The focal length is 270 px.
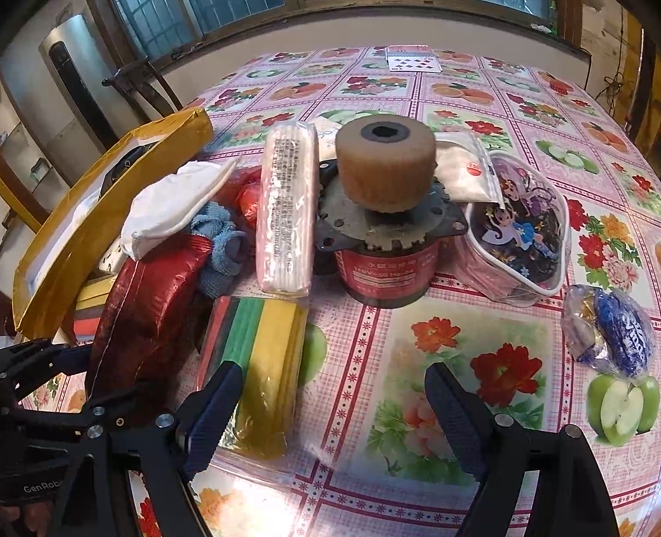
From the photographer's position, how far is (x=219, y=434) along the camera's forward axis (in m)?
0.077

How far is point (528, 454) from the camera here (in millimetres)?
46

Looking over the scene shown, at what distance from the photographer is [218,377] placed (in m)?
0.093

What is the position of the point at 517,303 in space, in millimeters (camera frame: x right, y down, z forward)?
(105, 18, 126)

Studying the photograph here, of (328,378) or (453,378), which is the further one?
(328,378)

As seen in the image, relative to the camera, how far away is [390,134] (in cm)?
7.9

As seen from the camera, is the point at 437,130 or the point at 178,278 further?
the point at 437,130

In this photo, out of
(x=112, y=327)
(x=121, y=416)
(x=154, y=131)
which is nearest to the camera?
(x=121, y=416)

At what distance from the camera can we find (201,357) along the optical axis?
0.127 metres

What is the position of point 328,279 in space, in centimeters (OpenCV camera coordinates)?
(-0.1, 0.7, 16.0)

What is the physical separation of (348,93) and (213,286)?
0.309 metres

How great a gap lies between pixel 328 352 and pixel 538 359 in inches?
4.60

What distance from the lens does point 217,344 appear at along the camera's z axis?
0.128m

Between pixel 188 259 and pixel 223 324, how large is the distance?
4.1cm

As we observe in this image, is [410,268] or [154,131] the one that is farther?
[154,131]

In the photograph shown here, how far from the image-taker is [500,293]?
4.82 inches

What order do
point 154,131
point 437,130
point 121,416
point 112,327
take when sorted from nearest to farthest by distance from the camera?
point 121,416
point 112,327
point 437,130
point 154,131

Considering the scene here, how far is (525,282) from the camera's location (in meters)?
0.107

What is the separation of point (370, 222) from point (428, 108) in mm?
244

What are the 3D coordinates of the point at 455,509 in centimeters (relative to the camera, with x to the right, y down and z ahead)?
(5.8, 10.8, 7.7)

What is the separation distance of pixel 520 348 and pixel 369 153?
0.408 feet

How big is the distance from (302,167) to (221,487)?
161 millimetres

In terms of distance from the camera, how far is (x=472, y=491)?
80 mm
